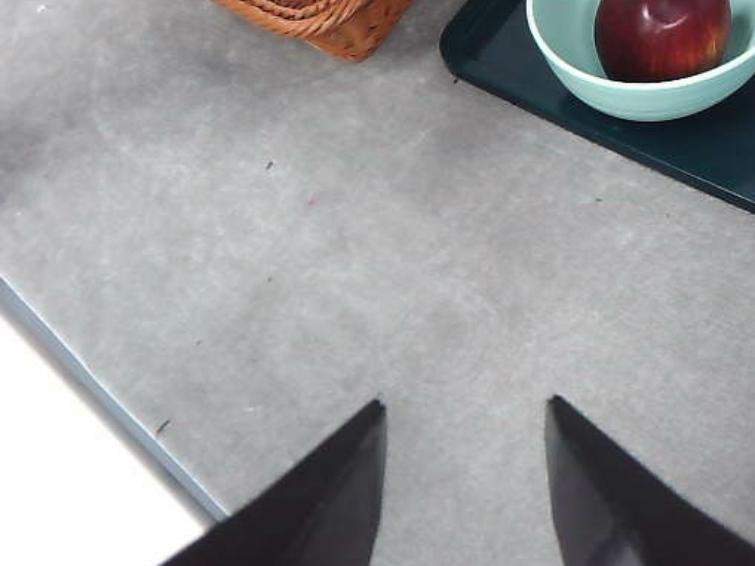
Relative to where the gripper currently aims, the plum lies 8.9cm to the right and 6.5cm up.
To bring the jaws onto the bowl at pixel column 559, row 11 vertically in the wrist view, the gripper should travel 6.7cm up.
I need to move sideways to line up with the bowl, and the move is 4.9cm to the right.
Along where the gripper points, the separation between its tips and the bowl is 25.8cm.
